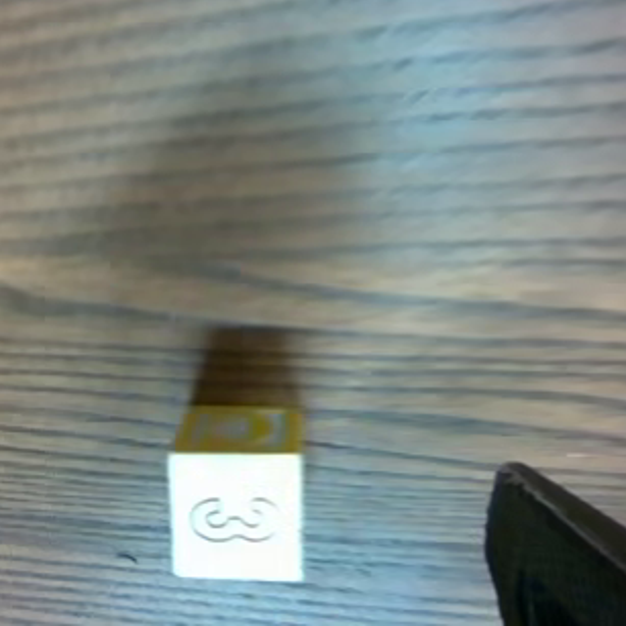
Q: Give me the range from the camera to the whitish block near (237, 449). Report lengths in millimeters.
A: It's 146 millimeters away.
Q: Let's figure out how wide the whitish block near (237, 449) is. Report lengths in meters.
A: Something like 0.029 meters.
